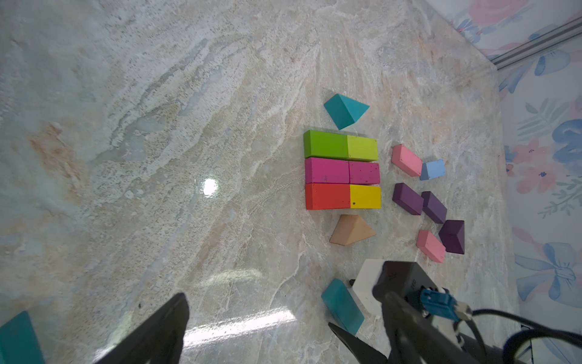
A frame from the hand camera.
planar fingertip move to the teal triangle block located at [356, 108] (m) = right by 0.09 and up by 0.05
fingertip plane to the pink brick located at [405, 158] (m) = 0.25
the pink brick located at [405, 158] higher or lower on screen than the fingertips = higher
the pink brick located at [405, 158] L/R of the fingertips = right
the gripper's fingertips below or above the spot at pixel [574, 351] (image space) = above
